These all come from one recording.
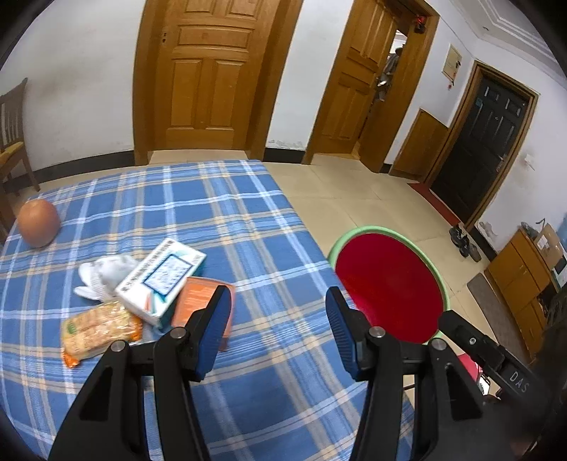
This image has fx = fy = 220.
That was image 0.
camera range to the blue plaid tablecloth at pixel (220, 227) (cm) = 28
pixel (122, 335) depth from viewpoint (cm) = 14
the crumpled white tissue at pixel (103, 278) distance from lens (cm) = 14
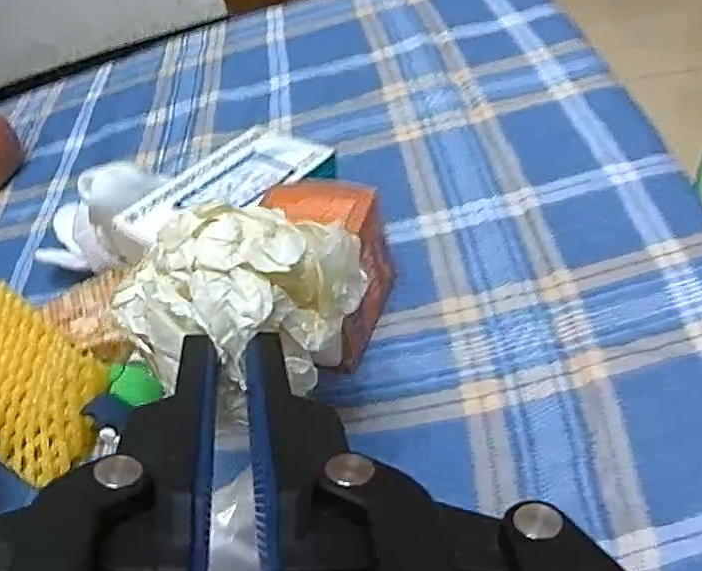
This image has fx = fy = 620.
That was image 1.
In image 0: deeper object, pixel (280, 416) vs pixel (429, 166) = pixel (429, 166)
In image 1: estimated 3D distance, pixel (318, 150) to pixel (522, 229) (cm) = 9
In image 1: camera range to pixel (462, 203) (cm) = 26
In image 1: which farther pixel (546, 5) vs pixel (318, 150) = pixel (546, 5)
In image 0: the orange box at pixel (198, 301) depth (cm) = 16
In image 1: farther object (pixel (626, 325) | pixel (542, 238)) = pixel (542, 238)
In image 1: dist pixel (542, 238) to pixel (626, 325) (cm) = 5
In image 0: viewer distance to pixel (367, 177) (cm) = 200
